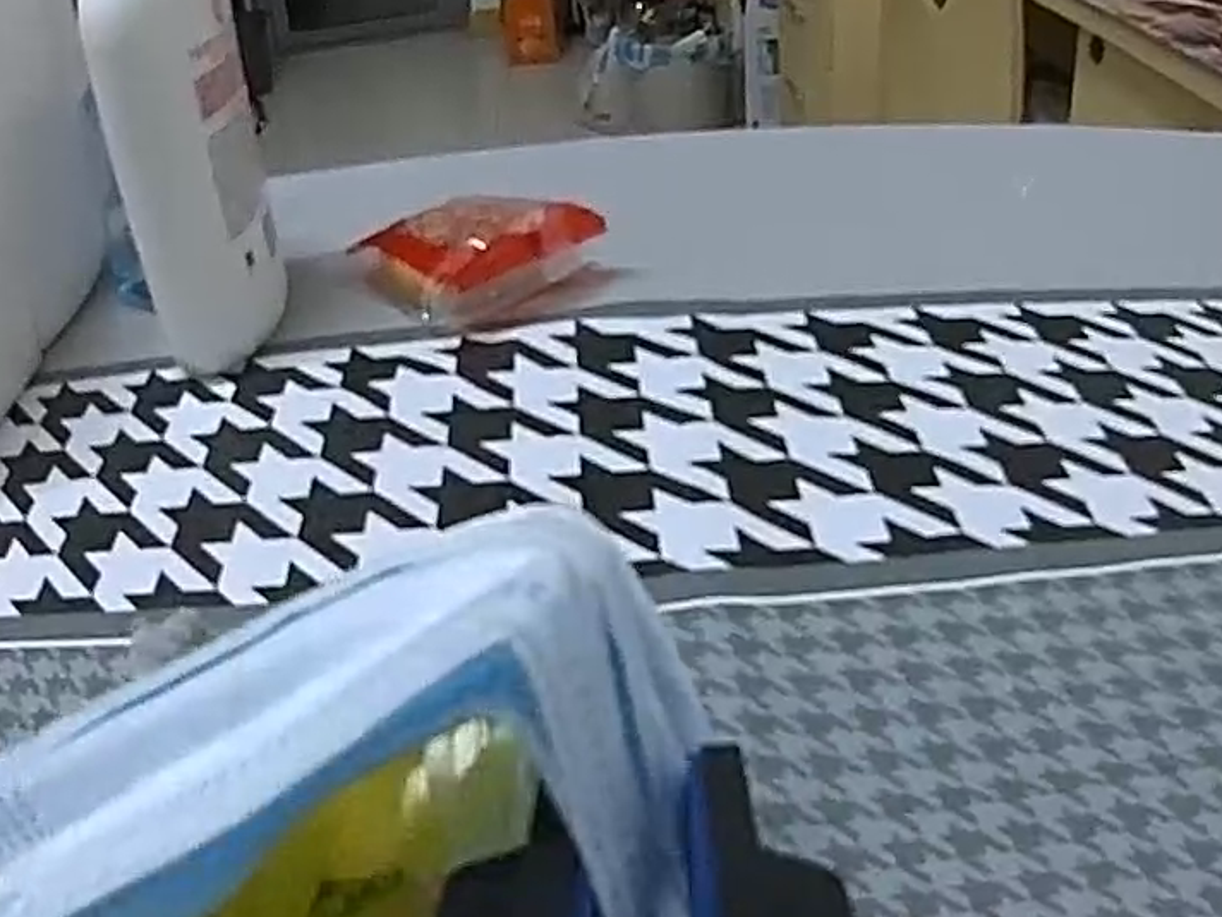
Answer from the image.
- Toward the red snack packet, does the pleated blue face mask need to move up or down in the image?
- up
- Would getting the pleated blue face mask to the red snack packet involve moving it closer to the camera or farther from the camera?
- farther
- hey, quick one: which side does the pleated blue face mask need to scoot toward to be centred horizontally in the picture?
- right
